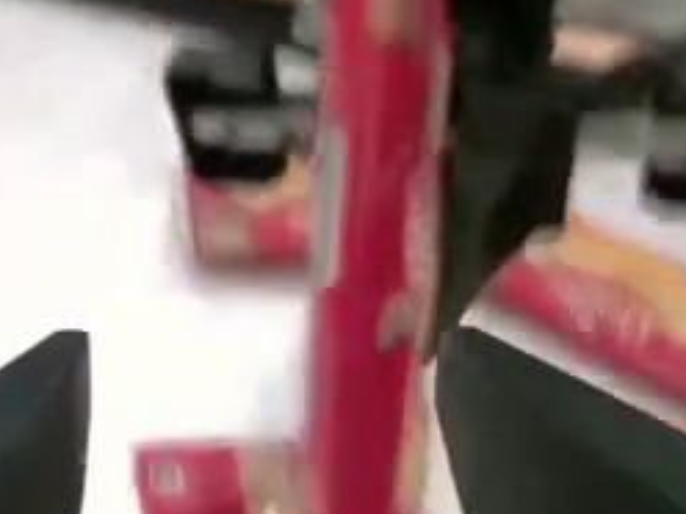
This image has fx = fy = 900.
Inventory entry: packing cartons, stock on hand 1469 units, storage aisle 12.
Between the spot at <374, 266> and the spot at pixel <504, 460>, which is further from where the shot was taken? The spot at <374, 266>
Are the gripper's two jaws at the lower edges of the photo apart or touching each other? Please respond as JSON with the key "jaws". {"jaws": "apart"}
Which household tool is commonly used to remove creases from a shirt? A clothes iron
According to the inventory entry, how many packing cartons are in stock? 1469 units
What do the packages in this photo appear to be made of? Possibly cardboard or printed plastic
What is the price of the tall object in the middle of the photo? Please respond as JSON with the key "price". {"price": "cannot be determined from the photo"}
